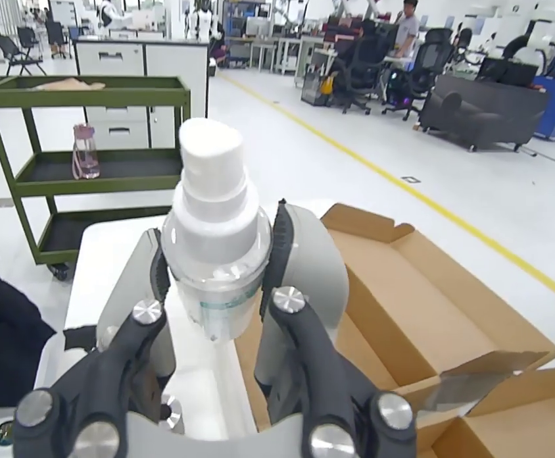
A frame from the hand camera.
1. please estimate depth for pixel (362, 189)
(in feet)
7.2 feet
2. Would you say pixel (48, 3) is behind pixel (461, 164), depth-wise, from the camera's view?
Yes
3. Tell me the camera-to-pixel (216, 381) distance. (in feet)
1.3 feet
